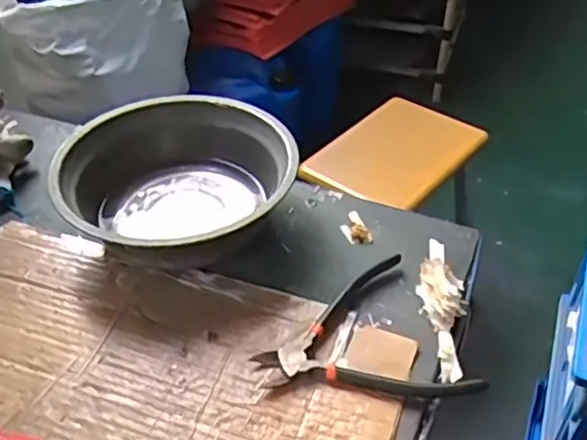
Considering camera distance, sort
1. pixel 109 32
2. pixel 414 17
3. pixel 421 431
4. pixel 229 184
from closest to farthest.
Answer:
pixel 421 431 < pixel 229 184 < pixel 109 32 < pixel 414 17

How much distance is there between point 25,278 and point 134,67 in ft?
1.911

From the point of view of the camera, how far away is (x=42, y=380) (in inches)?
17.13

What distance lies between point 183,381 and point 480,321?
1.142m

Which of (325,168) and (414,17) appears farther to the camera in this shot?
(414,17)

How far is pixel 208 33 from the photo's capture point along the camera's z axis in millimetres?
1526

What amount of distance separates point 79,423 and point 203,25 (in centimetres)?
124.3

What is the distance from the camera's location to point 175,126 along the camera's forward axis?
0.573 m

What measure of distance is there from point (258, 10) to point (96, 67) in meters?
0.601

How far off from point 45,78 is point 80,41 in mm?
83

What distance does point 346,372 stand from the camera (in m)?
0.428

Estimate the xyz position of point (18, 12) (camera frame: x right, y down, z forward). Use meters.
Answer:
(-0.398, -0.302, 0.943)

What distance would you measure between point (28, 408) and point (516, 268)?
1363 millimetres

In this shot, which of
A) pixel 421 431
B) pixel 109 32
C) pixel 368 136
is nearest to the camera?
pixel 421 431

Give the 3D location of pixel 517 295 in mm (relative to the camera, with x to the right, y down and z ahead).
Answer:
(512, 173, 1465)

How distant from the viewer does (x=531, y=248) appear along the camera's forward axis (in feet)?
5.237

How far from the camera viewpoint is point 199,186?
56.1cm

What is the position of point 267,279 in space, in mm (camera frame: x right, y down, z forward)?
(-20, 46, 501)

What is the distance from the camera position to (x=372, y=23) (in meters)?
1.921

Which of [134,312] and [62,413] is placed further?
[134,312]

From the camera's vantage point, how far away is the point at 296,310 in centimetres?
47.6

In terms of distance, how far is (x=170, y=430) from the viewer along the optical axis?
16.04 inches
